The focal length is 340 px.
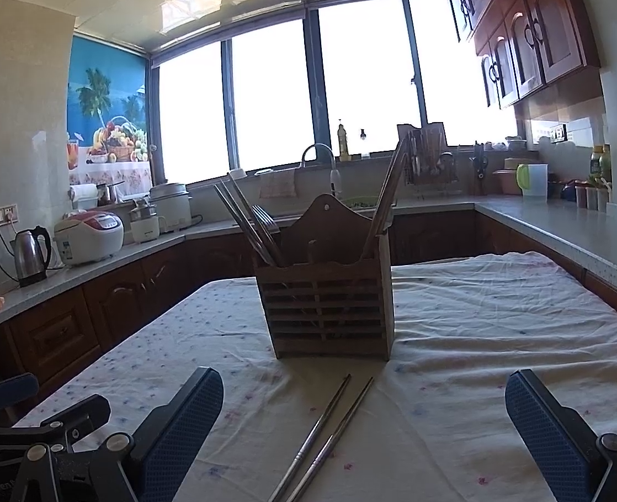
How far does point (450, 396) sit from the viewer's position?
0.267 metres

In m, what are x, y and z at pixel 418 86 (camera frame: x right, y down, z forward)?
(0.662, -1.060, 1.912)

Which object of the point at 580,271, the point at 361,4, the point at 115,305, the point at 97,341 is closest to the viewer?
the point at 580,271

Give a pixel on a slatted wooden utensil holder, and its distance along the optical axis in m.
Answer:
[330, 304], 0.363 m

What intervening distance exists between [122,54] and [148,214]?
1414 mm

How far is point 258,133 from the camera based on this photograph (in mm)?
2264

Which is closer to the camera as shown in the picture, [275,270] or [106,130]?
[275,270]

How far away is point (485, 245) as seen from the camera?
1161 millimetres

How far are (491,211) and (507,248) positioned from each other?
0.195 m

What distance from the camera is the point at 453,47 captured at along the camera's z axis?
70.82 inches

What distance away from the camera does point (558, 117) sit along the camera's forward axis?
1.289m

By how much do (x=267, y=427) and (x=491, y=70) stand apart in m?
1.906

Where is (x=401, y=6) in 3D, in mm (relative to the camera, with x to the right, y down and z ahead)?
(547, -1680, 1814)

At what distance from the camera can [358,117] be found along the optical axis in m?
2.056

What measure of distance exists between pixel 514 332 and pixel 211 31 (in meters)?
2.713

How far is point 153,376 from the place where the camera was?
38.9 cm

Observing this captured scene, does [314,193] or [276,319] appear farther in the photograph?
[314,193]

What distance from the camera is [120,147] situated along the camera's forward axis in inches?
81.05
